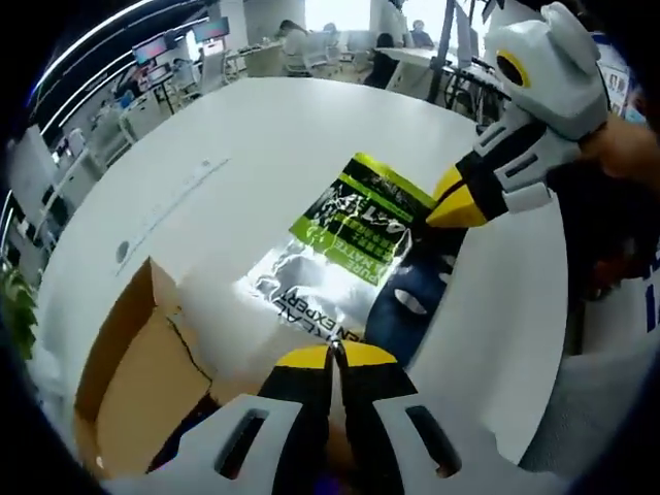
**How much depth separates the soft pouch at column 345, row 253 from the white table at column 258, row 134? Use mm.**
198 millimetres

**Quick one: the surface at column 254, row 303 nearer the lens than the surface at column 446, row 135?**
yep

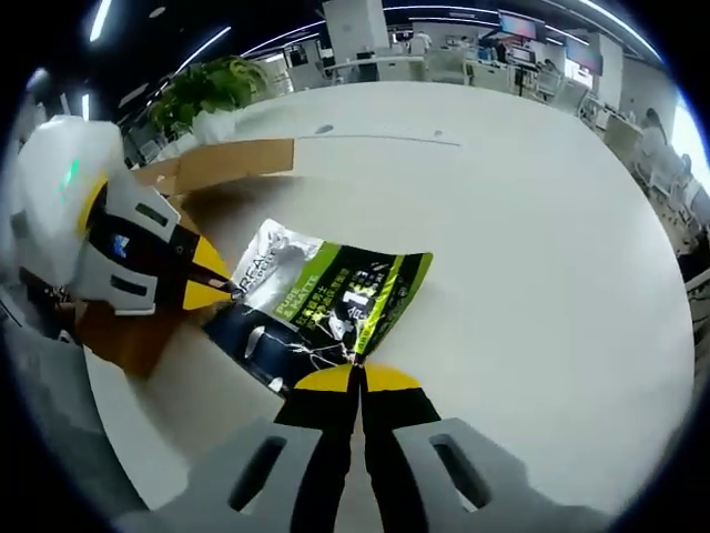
**How much depth separates the shoe box at column 227, row 164 from the surface at column 459, row 177? Use mm.**
43 millimetres

**Quick one: the surface at column 516, row 384 nearer the lens than the table at column 510, row 222?**
yep

